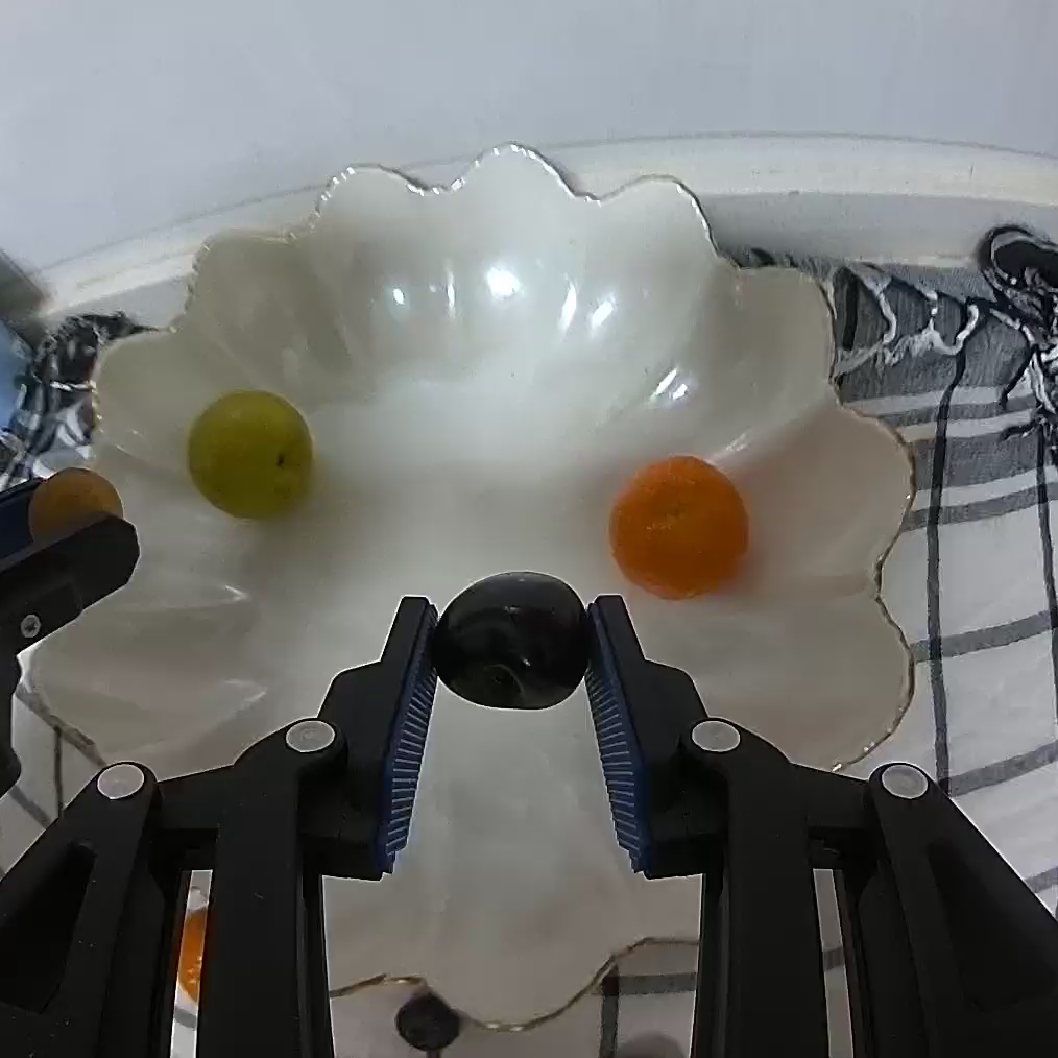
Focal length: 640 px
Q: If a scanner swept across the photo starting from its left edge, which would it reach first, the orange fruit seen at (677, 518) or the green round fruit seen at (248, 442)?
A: the green round fruit
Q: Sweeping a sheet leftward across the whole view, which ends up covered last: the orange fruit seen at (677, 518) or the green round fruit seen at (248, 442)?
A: the green round fruit
